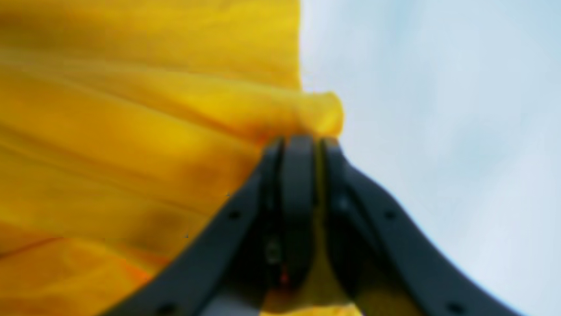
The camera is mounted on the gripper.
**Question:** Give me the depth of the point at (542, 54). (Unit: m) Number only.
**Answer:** 0.225

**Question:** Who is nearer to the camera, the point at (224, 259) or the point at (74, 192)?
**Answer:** point at (224, 259)

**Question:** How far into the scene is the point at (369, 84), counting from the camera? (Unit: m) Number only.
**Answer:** 0.213

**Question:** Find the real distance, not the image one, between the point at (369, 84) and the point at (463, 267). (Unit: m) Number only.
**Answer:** 0.126

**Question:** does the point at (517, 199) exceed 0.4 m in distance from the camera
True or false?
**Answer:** false

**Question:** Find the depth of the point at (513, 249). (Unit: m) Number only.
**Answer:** 0.208

